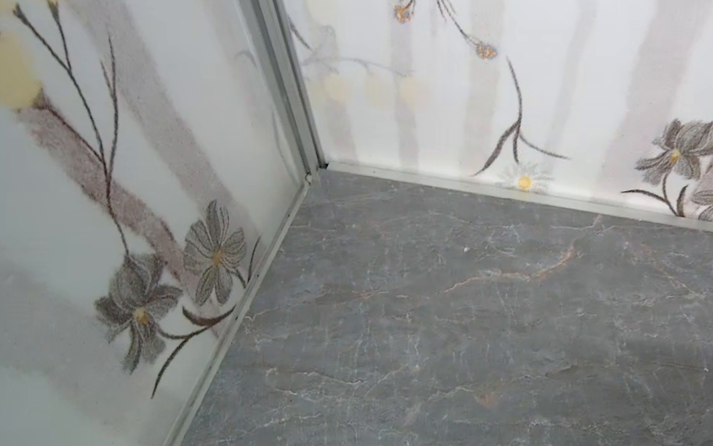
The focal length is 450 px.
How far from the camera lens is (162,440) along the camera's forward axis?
1.653 ft

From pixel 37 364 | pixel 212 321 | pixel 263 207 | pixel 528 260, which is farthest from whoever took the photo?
pixel 263 207

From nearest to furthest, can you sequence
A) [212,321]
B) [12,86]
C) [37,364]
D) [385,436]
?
[12,86]
[37,364]
[385,436]
[212,321]

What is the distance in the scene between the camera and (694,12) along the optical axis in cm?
40.7

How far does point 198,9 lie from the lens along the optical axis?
49.5 centimetres

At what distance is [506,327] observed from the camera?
1.555 ft

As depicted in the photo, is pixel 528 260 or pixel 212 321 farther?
pixel 212 321

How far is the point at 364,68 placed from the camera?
58.9 cm

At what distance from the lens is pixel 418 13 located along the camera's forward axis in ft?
1.70

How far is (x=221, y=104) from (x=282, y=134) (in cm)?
11.8

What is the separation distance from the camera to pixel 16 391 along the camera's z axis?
1.229 ft

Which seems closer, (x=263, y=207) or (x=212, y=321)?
(x=212, y=321)

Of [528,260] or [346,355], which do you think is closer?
[346,355]

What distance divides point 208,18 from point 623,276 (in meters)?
0.52

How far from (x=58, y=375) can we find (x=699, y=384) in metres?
0.58

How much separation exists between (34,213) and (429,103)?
400 mm

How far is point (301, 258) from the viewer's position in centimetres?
58.1

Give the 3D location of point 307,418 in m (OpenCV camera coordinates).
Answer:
(-0.045, 0.181, 0.454)

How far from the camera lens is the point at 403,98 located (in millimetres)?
599

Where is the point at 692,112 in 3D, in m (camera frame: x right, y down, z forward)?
(0.396, -0.126, 0.467)

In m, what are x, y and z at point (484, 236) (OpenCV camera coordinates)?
(0.166, 0.016, 0.559)

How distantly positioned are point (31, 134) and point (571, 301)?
1.599ft

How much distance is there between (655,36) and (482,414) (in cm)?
41.5
